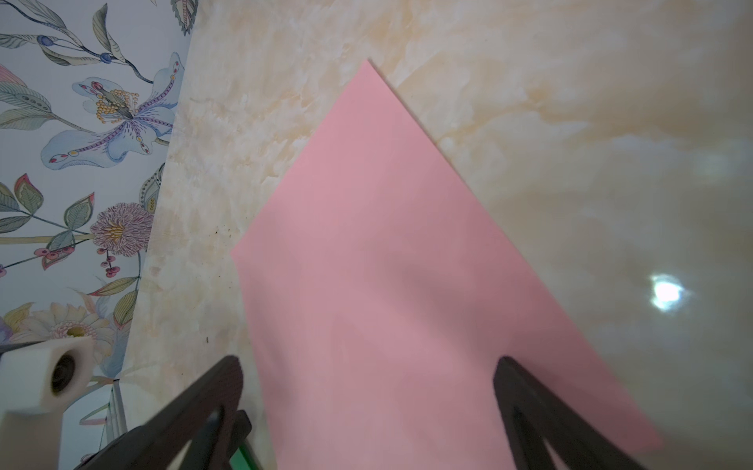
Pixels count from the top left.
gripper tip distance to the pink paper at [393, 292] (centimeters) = 4.0
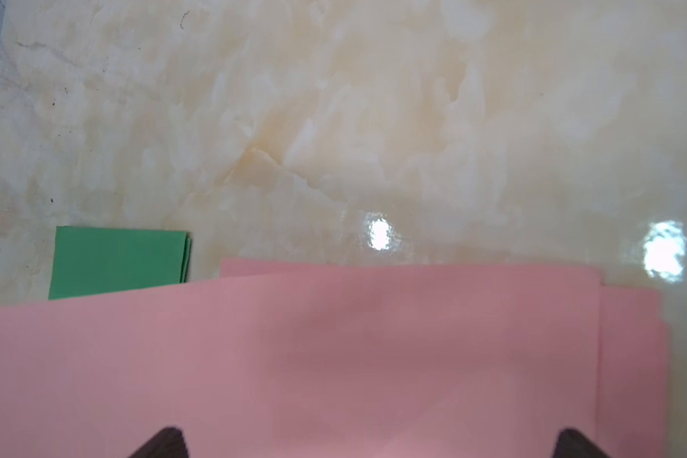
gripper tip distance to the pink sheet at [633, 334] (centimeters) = 7.8
